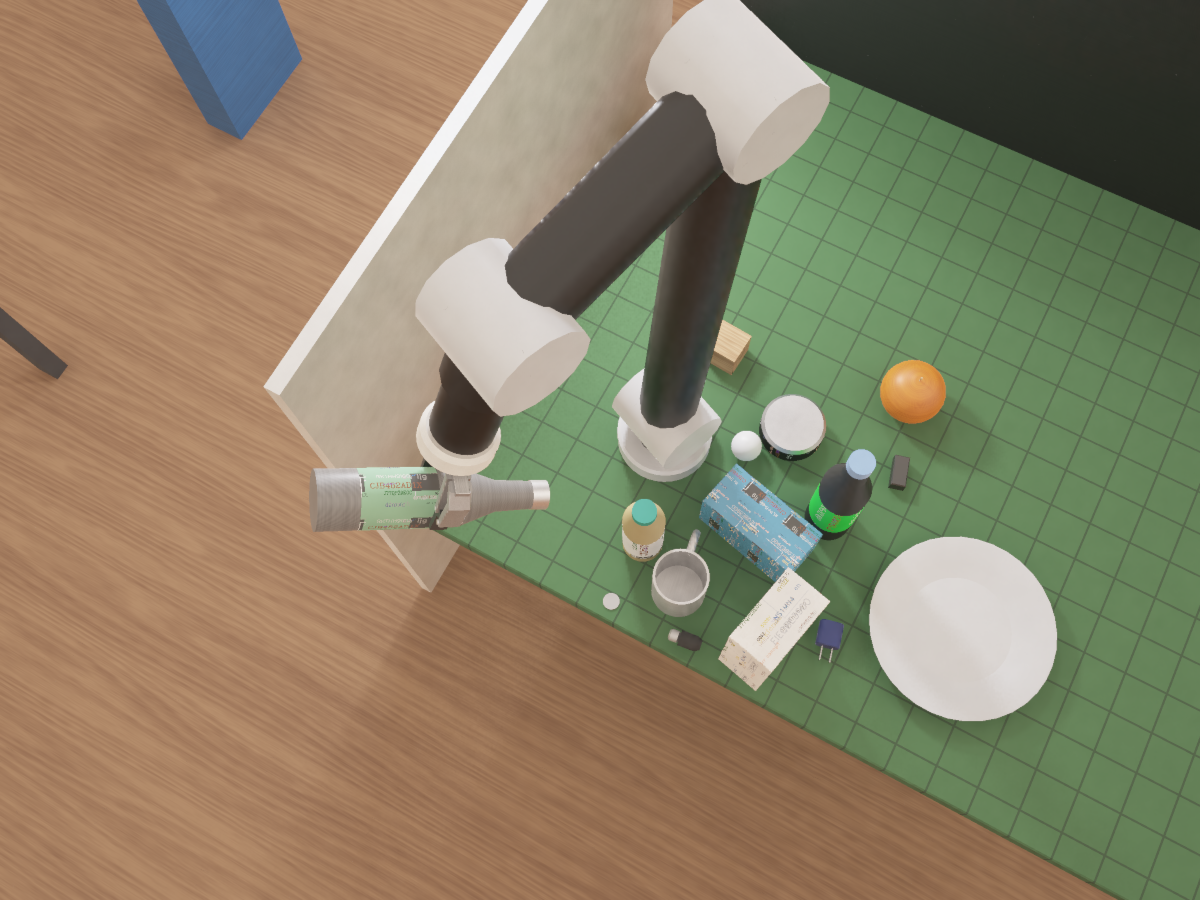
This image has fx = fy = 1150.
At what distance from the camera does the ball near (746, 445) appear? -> approximately 149 cm
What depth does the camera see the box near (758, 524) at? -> approximately 141 cm
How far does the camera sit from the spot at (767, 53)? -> approximately 82 cm
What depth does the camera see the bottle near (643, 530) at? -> approximately 137 cm
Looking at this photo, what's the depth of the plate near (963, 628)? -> approximately 144 cm
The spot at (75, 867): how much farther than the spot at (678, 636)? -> approximately 55 cm
